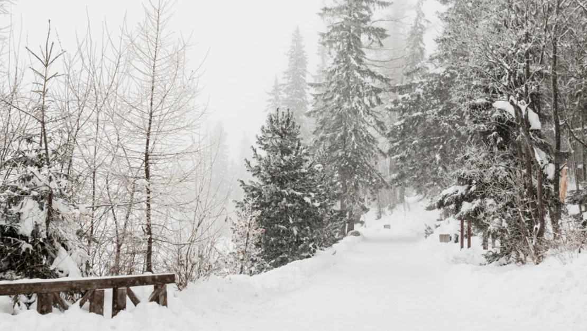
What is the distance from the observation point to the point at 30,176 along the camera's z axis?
5.80 m

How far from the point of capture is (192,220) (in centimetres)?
816

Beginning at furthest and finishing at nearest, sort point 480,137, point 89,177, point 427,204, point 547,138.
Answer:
point 427,204, point 547,138, point 480,137, point 89,177

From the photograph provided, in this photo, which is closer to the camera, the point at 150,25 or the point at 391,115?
the point at 150,25

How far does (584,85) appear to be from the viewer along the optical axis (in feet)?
45.8

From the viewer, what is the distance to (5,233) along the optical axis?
551 centimetres

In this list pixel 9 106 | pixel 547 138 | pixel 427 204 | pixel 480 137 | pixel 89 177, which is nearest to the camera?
pixel 9 106

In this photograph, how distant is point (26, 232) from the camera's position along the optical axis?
5.54 meters

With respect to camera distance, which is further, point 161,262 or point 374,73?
point 374,73

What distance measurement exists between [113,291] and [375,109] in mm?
46905

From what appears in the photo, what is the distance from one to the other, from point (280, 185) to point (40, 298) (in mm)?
10628

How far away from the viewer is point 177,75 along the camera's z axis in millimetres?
7777

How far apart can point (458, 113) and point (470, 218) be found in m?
10.9

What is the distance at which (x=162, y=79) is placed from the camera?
25.4 feet

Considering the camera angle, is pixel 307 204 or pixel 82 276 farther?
pixel 307 204

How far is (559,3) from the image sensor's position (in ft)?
34.5

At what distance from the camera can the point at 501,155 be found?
13141 mm

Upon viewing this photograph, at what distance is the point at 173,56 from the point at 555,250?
10.5 m

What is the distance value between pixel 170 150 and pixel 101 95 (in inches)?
67.3

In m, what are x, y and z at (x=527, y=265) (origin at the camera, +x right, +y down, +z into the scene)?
(6.90, 2.93, 10.42)

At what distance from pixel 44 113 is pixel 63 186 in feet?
4.20

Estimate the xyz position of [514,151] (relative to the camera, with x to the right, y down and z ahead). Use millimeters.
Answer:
(8233, -511, 13148)

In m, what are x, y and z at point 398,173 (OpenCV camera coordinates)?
(9.08, 0.69, 30.56)
